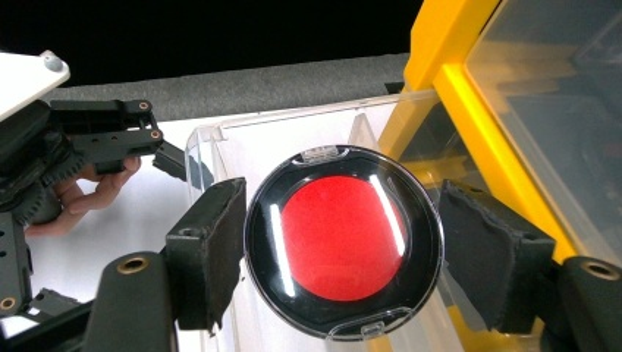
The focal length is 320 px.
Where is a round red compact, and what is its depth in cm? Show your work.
Position in the image: (344, 231)
Edges: (245, 242), (442, 242)
Span in pixels = 442 - 245 = 197 px
Actual span ~ 5.1 cm
Distance from the camera = focal length * actual span / span in pixels = 320 * 5.1 / 197 = 8.3 cm
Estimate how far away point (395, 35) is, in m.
1.095
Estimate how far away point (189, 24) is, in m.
0.931
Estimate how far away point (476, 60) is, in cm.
13.5
